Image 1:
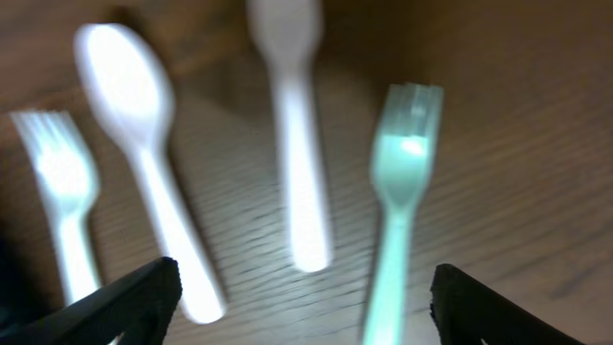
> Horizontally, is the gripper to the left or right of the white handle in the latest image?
right
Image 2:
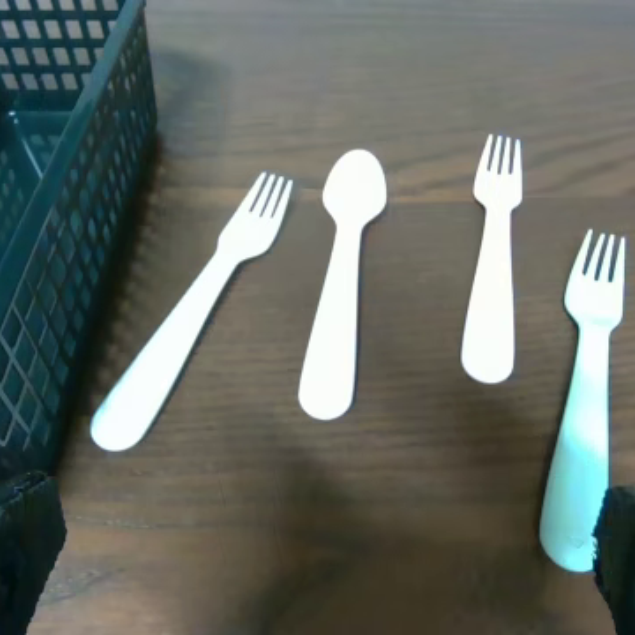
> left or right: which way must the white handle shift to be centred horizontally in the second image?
left
